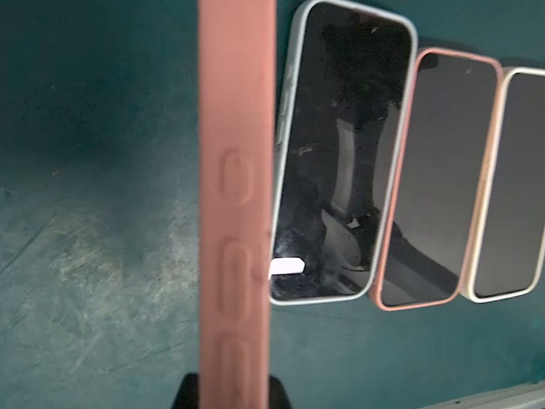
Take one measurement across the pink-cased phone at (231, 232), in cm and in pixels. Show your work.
Real size ≈ 1.1 cm
Endpoints: (200, 232), (270, 232)
Apparent size = 270 - 200 = 70 px
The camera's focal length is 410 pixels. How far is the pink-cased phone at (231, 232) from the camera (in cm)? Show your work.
Distance from the camera = focal length × real size / apparent size = 410 × 1.1 / 70 = 6.4 cm
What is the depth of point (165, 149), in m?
0.183
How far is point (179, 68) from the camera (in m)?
0.180
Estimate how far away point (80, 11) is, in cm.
16.1
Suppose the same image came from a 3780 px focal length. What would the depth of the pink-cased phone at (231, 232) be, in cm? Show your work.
Distance from the camera = focal length × real size / apparent size = 3780 × 1.1 / 70 = 59.4 cm
